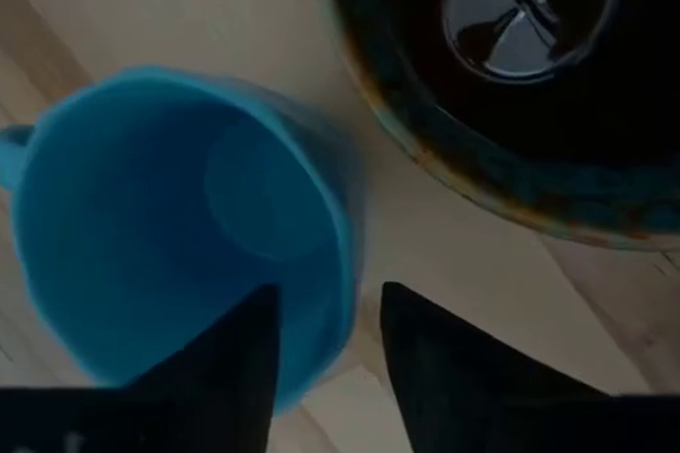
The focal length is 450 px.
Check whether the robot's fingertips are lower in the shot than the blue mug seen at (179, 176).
Yes.
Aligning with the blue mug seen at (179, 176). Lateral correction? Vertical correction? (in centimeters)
5.5 cm left and 1.5 cm up.
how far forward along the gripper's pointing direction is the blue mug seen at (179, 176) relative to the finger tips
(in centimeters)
Approx. 7.0 cm.
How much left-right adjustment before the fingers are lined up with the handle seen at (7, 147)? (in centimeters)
8.8 cm left.
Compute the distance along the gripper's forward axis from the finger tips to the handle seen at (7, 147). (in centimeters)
Approx. 2.2 cm.
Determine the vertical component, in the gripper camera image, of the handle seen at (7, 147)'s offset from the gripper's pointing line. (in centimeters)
3.5 cm up.
